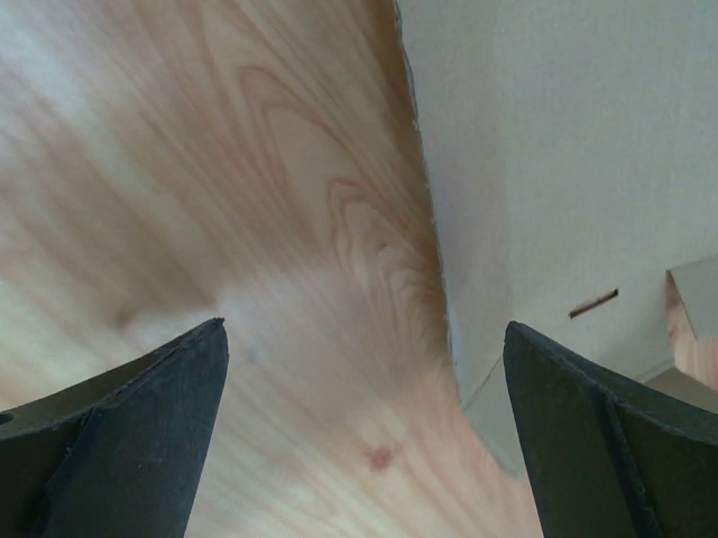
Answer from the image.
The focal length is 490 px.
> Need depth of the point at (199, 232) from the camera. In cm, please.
15.1 cm
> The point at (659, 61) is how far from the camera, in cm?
18.4 cm
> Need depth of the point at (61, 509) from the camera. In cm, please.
6.9 cm
